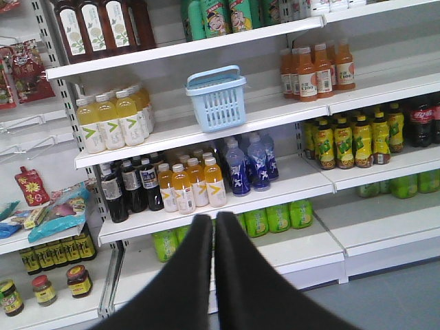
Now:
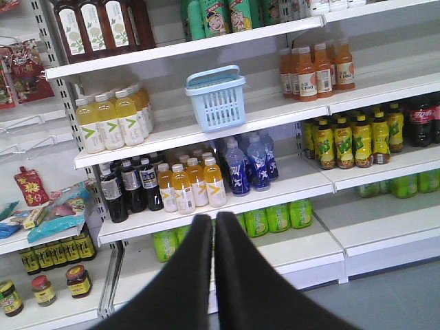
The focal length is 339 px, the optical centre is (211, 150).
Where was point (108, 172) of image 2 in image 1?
[109, 172]
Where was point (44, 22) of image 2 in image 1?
[44, 22]
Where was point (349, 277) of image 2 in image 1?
[349, 277]
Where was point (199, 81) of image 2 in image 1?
[199, 81]
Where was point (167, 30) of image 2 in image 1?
[167, 30]
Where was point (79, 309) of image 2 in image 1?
[79, 308]
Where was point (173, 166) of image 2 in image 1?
[174, 166]
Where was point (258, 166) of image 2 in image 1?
[258, 166]
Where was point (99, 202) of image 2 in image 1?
[99, 202]
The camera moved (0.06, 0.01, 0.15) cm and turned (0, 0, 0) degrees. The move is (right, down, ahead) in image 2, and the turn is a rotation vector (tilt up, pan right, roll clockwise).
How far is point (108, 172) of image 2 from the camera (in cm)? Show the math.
Same point in image 1: (109, 172)
Lens distortion: small
With the camera's turn undone = (109, 172) rotated by (0, 0, 0) degrees = (109, 172)
Shift in x = 109 − 108 = 1 px, too small to triangulate
Depth by eye ≈ 127.5 cm
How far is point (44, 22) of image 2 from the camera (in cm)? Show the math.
Same point in image 1: (44, 22)
Lens distortion: small
With the camera's turn undone = (44, 22) rotated by (0, 0, 0) degrees = (44, 22)
Shift in x = 44 − 44 = 0 px, too small to triangulate
Depth by eye ≈ 130.2 cm
